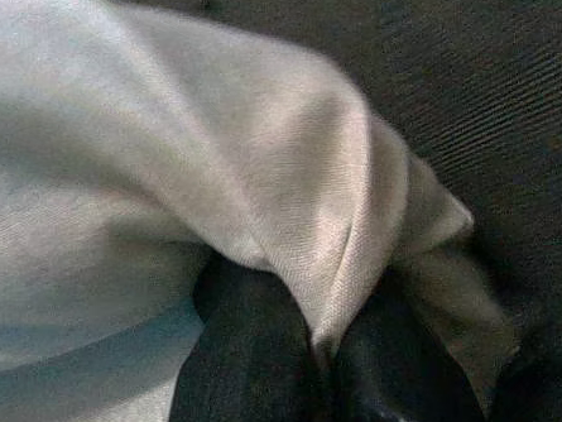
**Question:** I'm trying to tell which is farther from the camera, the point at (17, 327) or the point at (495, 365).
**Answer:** the point at (495, 365)

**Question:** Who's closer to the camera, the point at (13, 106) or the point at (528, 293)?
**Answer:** the point at (13, 106)

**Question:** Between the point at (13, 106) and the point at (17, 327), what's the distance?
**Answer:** 3.4 centimetres

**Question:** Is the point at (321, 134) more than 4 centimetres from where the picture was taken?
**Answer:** yes

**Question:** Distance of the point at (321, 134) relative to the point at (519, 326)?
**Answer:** 5.6 centimetres

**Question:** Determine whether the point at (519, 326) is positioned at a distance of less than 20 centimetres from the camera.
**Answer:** yes

